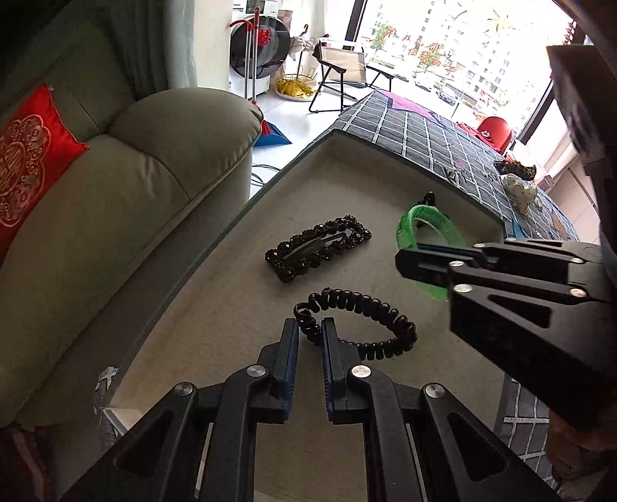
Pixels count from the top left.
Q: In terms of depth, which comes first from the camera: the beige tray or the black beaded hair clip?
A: beige tray
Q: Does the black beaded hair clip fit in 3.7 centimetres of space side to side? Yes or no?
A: yes
